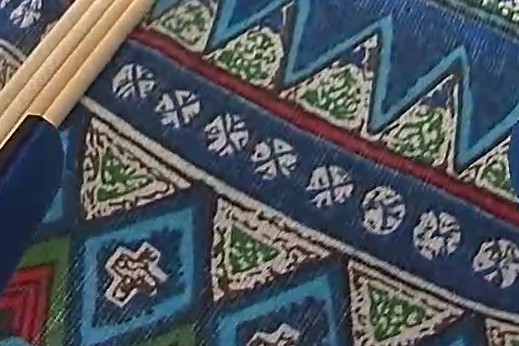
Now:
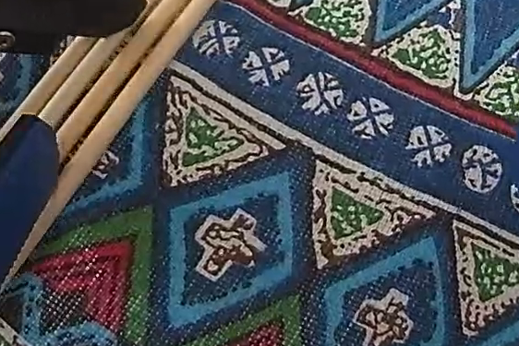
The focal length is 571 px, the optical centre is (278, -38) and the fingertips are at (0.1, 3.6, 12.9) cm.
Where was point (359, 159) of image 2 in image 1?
[259, 199]
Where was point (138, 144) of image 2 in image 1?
[62, 180]
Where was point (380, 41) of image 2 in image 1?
[290, 83]
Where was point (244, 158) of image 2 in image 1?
[152, 195]
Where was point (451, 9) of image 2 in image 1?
[366, 48]
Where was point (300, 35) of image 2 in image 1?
[212, 78]
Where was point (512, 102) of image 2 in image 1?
[423, 143]
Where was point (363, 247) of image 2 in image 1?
[257, 283]
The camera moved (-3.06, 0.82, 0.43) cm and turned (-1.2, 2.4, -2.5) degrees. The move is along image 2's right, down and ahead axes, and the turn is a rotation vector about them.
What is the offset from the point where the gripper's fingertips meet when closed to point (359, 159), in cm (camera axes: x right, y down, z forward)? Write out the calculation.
In image 1: (259, 199)
Lens distortion: significant, but it mostly cancels in the depth
Without the rotation = (259, 199) rotated by (1.2, -2.4, 2.5) degrees = (225, 184)
Parallax in x = 225 − 359 = -134 px
Pixels from centre = 225 − 278 = -53 px
Depth = (focal length × move right − pixels from centre × move ahead) ÷ parallax = (571 × (-3.06) − (-53) × 0.43) ÷ (-134) = (-1747.26 − (-22.79)) ÷ (-134) = -1724.47 ÷ (-134) = 12.9 cm
Right of the camera ≈ 1.9 cm
Down from the camera ≈ 4.7 cm
From the fingertips = (right, down, depth) − fingertips = (1.9, 4.7, 12.9) − (0.1, 3.6, 12.9) = (1.8, 1.1, 0.0) cm
Is that point where the fingertips would close? maybe
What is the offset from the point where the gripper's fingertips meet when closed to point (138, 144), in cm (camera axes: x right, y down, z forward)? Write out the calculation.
In image 1: (62, 180)
Lens distortion: too large to triangulate
Depth ≈ 12.3 cm
Right of the camera ≈ -3.2 cm
Down from the camera ≈ 4.2 cm
From the fingertips = (right, down, depth) − fingertips = (-3.2, 4.2, 12.3) − (0.1, 3.6, 12.9) = (-3.3, 0.6, -0.6) cm
Is that point where the fingertips would close? maybe
